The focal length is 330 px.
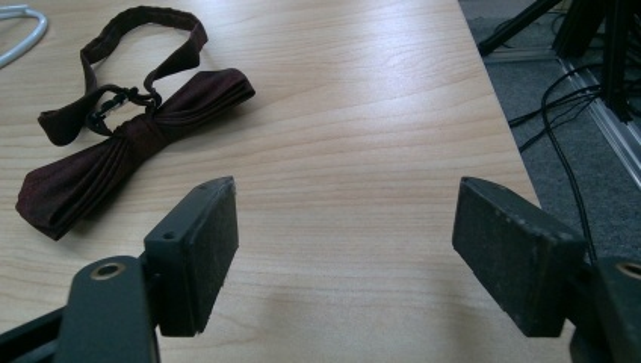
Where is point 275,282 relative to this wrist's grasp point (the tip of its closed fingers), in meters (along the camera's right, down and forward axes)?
(-0.025, 0.031, 0.009)

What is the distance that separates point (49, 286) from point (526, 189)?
0.645ft

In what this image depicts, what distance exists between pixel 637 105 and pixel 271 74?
3.849 feet

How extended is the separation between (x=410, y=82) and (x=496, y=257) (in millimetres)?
123

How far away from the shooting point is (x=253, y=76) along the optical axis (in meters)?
0.206

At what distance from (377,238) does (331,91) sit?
94 millimetres

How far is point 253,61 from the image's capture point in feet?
0.711

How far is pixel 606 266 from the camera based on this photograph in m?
0.061

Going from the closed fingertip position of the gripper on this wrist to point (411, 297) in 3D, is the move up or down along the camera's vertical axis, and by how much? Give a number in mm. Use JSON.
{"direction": "down", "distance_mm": 32}

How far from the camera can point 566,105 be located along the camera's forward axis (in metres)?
1.012

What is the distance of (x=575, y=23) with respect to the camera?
1013mm

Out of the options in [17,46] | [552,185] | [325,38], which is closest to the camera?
[325,38]

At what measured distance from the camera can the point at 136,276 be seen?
61mm

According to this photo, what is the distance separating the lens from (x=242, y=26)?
0.252 meters

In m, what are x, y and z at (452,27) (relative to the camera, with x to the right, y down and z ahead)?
(0.082, -0.095, 0.202)

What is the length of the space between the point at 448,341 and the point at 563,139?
3.548 ft

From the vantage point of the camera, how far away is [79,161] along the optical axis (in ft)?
0.495

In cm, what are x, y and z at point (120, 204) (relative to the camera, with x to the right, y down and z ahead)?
(-9.6, 1.1, 15.7)

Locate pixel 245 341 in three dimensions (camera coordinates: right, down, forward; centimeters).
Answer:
(-2.5, 5.4, 11.0)

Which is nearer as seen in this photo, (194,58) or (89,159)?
(89,159)

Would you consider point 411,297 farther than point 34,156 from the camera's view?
No

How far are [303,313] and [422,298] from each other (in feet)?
0.133

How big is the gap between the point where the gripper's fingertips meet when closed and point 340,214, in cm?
2.3

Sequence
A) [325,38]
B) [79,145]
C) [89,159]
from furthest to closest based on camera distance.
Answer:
[325,38]
[79,145]
[89,159]

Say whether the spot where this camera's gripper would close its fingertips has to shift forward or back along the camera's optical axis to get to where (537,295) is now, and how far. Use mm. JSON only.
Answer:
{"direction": "back", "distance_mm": 46}

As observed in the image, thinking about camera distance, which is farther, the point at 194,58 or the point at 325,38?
the point at 325,38

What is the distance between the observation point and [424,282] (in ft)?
0.369
